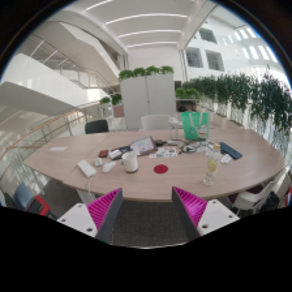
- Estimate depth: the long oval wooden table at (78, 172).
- 723 mm.
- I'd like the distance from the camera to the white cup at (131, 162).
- 647 mm.
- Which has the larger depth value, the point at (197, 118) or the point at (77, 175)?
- The point at (197, 118).
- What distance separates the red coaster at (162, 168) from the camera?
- 696 mm.
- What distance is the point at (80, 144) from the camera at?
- 1259 mm.
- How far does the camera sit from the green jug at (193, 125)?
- 959 mm.
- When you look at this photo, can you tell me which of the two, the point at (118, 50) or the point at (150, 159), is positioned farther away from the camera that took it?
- The point at (118, 50).
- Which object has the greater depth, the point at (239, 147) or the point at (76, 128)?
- The point at (76, 128).
